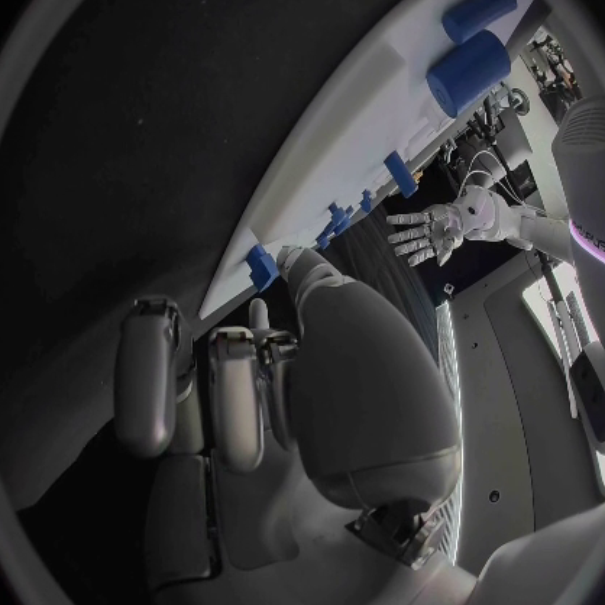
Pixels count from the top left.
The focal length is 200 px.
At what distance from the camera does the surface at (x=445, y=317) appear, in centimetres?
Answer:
It's about 238.4 cm away.
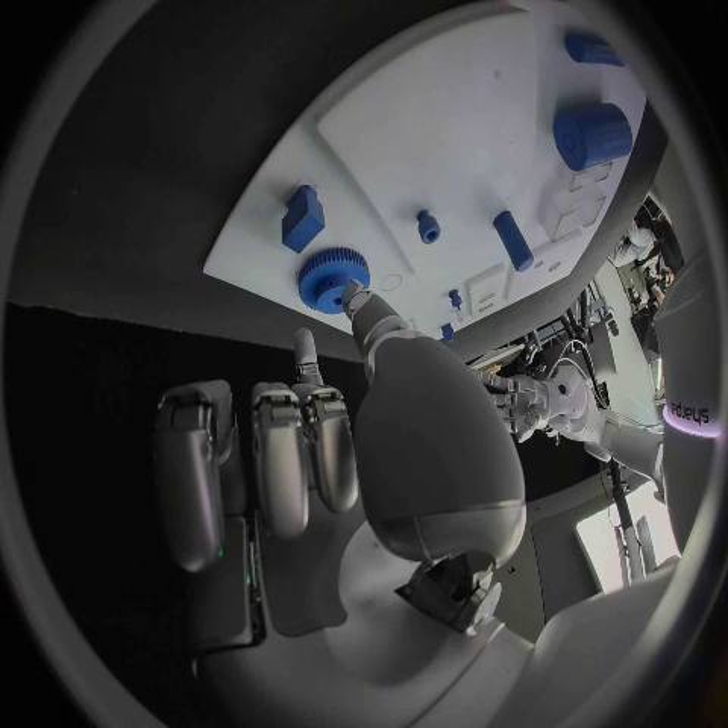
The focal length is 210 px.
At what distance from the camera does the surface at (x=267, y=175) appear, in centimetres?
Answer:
It's about 8.3 cm away.
